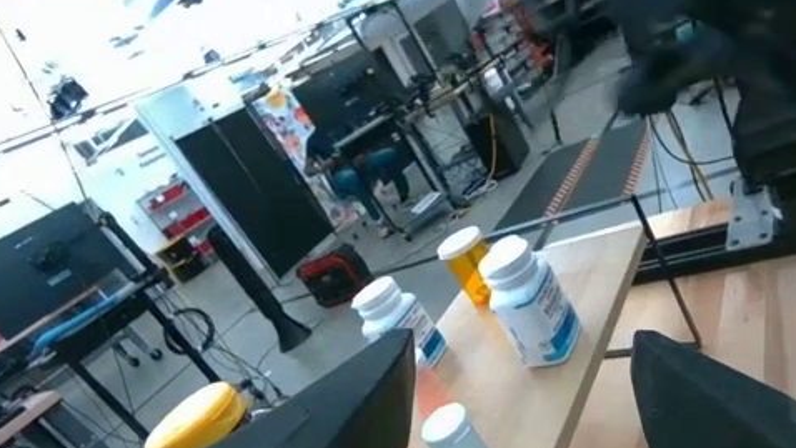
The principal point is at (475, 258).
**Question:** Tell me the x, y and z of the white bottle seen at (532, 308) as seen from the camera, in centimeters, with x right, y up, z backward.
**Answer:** [3.7, -3.4, -35.8]

